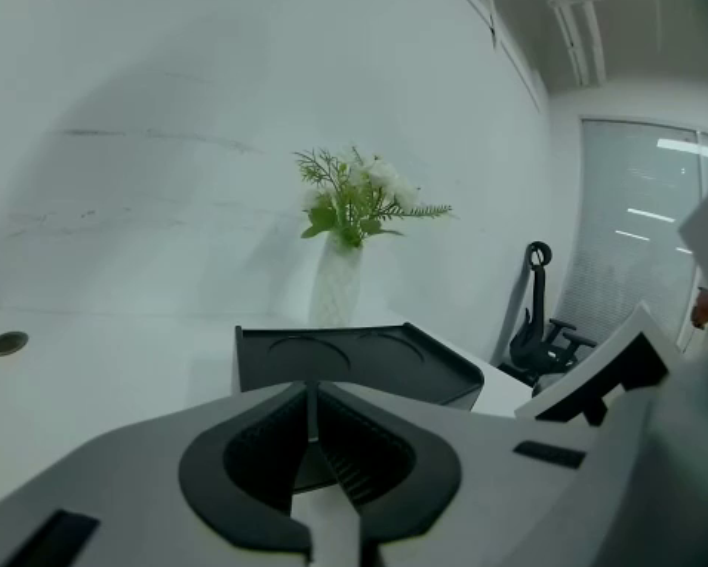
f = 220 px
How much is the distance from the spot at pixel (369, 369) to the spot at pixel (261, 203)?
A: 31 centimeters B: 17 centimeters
A
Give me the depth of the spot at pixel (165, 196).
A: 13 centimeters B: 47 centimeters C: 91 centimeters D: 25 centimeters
D
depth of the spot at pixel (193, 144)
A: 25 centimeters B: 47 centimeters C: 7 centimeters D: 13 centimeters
A
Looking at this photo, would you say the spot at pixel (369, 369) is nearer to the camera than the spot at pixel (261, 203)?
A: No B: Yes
B
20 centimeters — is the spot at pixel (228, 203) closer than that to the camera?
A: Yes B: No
B
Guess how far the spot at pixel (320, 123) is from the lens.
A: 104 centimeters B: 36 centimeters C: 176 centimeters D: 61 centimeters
B
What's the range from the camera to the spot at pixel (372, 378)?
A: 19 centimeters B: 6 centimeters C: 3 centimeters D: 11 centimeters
A
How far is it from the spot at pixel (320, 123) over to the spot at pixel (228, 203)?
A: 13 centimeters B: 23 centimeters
B
